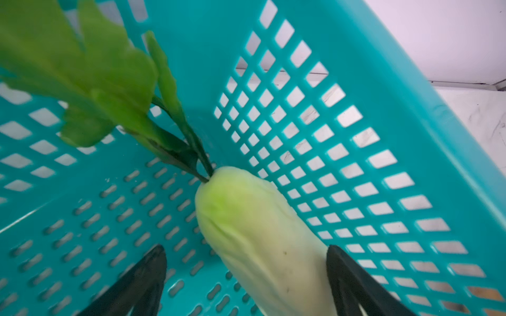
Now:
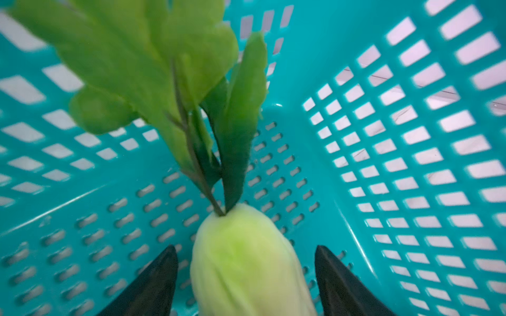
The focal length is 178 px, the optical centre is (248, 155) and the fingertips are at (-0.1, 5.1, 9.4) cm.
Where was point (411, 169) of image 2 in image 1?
[315, 148]
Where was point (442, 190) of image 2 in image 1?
[342, 164]
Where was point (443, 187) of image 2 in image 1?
[342, 161]
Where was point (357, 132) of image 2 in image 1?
[266, 119]
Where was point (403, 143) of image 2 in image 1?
[302, 124]
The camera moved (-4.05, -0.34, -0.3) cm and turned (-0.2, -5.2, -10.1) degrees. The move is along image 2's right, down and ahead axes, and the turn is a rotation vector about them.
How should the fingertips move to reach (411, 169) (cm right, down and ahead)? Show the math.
Same point in image 1: (315, 148)
Lens distortion: small
Without the rotation = (315, 148) rotated by (0.2, 5.2, 10.1) degrees = (334, 161)
Shift in x = 334 − 411 = -77 px
Pixels from centre = 334 − 248 = 86 px
Depth = (focal length × move right − pixels from centre × move ahead) / shift = (178 × (-4.05) − 86 × (-0.3)) / (-77) = (-720.9 − (-25.8)) / (-77) = -695.1 / (-77) = 9.0 cm
Right of the camera = (x − centre x) × depth / focal length = (411 − 248) × 9.0 / 178 = 8.2 cm
Down from the camera = (y − centre y) × depth / focal length = (169 − 155) × 9.0 / 178 = 0.7 cm
From the fingertips = (right, down, depth) − fingertips = (8.2, 0.7, 9.0) − (-0.1, 5.1, 9.4) = (8.3, -4.4, -0.4) cm
Between the fingers? no
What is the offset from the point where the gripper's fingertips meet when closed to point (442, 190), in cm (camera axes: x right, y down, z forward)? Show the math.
Same point in image 1: (342, 164)
Lens distortion: small
Without the rotation = (342, 164) rotated by (0.2, 5.2, 10.1) degrees = (360, 183)
Shift in x = 360 − 442 = -82 px
Pixels from centre = 360 − 248 = 112 px
Depth = (focal length × move right − pixels from centre × move ahead) / shift = (178 × (-4.05) − 112 × (-0.3)) / (-82) = (-720.9 − (-33.6)) / (-82) = -687.3 / (-82) = 8.4 cm
Right of the camera ≈ 9.2 cm
Down from the camera ≈ 1.5 cm
From the fingertips = (right, down, depth) − fingertips = (9.2, 1.5, 8.4) − (-0.1, 5.1, 9.4) = (9.3, -3.6, -1.0) cm
Between the fingers? no
